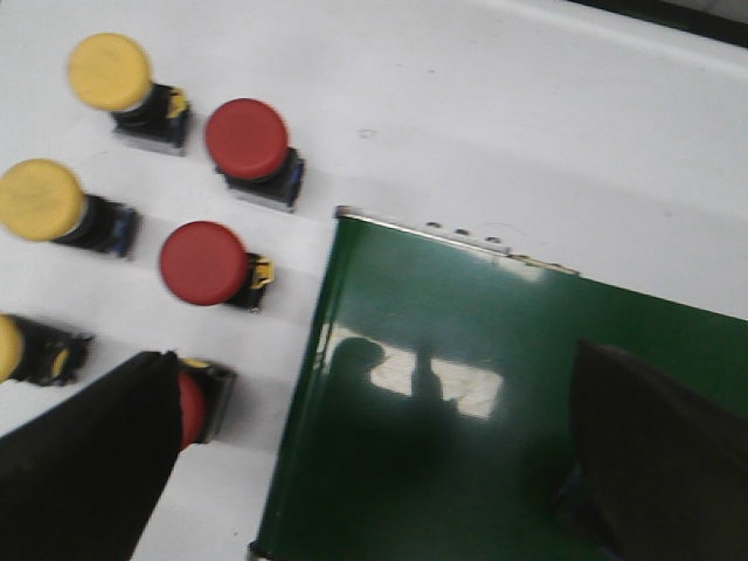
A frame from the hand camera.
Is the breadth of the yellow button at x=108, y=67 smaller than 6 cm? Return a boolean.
true
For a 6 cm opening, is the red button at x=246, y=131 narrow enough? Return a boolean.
true
